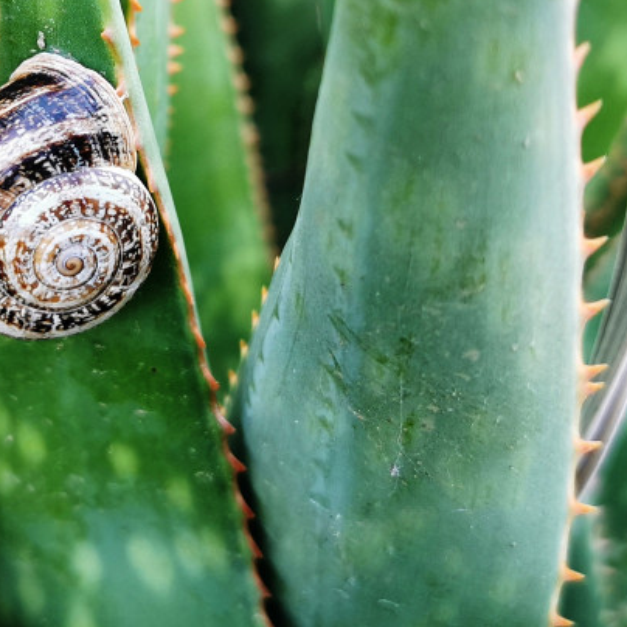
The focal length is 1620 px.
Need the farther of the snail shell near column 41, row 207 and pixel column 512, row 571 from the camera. I'd go with the snail shell near column 41, row 207.
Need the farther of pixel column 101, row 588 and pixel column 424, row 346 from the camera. I'd go with pixel column 101, row 588.
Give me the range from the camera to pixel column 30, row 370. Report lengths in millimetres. Roughly 162 mm from the viewpoint.
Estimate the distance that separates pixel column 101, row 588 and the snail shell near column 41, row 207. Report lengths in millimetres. Estimated: 41 mm.
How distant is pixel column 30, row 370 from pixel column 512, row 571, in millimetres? Roughly 50 mm.
